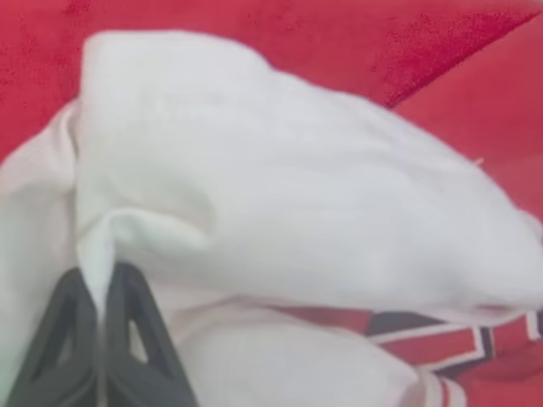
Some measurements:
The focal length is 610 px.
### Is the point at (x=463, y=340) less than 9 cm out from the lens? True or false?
False.

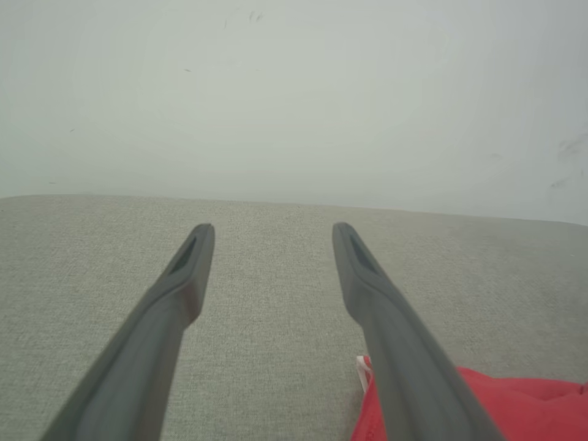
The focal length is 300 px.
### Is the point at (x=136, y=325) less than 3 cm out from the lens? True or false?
False.

